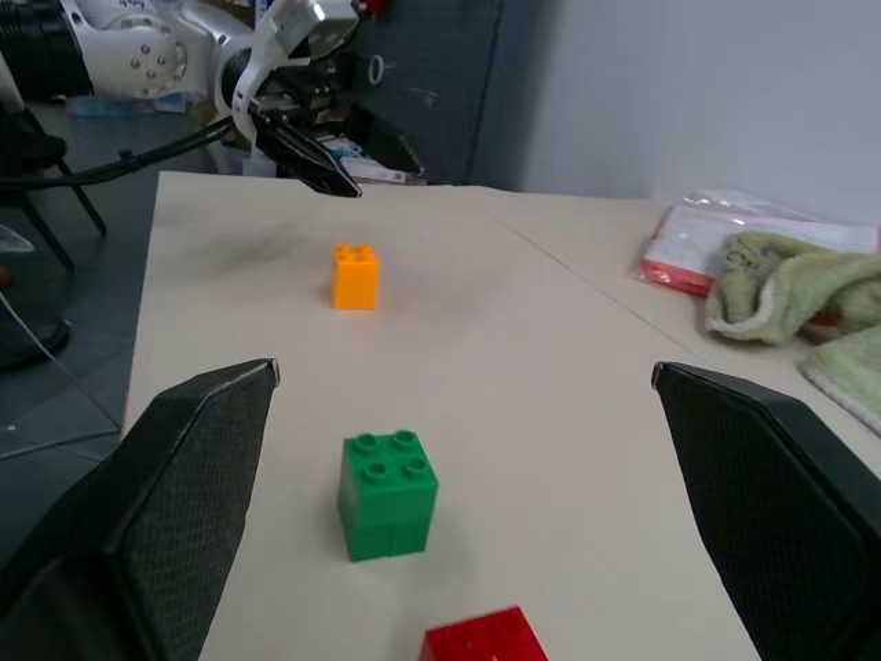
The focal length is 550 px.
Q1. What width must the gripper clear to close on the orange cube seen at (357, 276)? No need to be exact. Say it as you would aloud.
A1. three centimetres

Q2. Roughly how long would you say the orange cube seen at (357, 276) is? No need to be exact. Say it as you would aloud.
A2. five centimetres

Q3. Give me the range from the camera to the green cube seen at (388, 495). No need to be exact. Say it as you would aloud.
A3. nineteen centimetres

